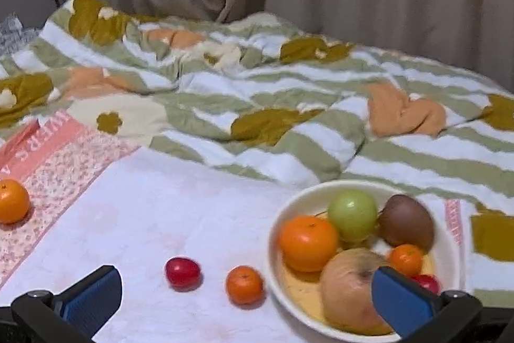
Q1. Which direction, left or right, must x grow across the image so that the small glossy red round fruit @ [181, 272] gets a larger x than the orange @ [307, 241]? Return JSON.
A1. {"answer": "left"}

Q2. Two claims: the green apple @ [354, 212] is to the left of the small glossy red round fruit @ [181, 272], or the green apple is to the right of the small glossy red round fruit @ [181, 272], from the camera's view. Which direction appears in the false claim: left or right? Return JSON.
A2. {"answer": "left"}

Q3. If this photo were rotated a quarter turn anticlockwise, which part would the green apple end up in, bottom or top? Return JSON.
A3. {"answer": "top"}

Q4. Measuring distance in pixels from the image's bottom edge, which of the green apple or the small glossy red round fruit @ [181, 272] is farther? Return JSON.
A4. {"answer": "the green apple"}

